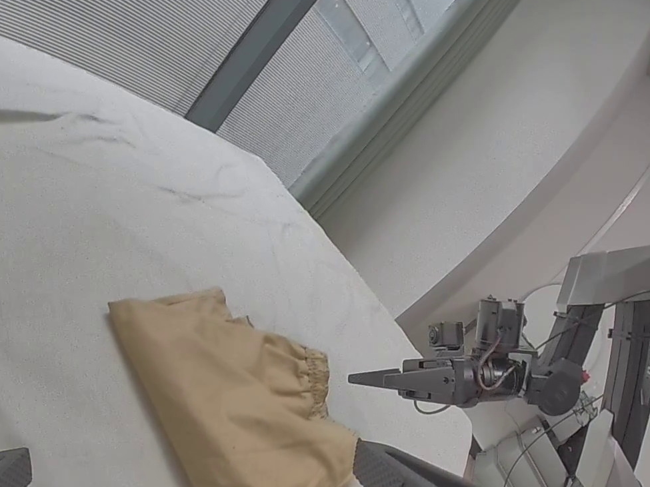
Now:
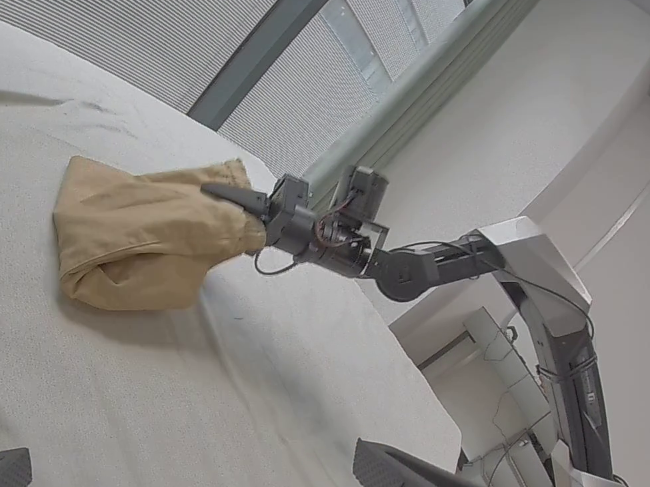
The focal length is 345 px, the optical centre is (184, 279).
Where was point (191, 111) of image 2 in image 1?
[189, 113]
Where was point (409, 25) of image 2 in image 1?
[403, 14]
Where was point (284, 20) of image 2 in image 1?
[277, 16]
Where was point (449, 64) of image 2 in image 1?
[446, 51]
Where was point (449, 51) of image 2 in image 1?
[445, 39]
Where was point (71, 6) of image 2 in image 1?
[63, 15]
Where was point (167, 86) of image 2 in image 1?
[164, 88]
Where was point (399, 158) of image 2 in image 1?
[400, 149]
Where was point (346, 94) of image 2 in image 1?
[344, 87]
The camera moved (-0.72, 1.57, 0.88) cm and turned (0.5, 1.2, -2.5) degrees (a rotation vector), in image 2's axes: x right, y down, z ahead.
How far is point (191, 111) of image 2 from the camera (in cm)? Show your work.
Match in image 1: (189, 113)
Lens distortion: too large to triangulate
Depth ≈ 143.1 cm
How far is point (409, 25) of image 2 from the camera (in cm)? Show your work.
Match in image 1: (403, 14)
Lens distortion: too large to triangulate
Depth ≈ 124.7 cm
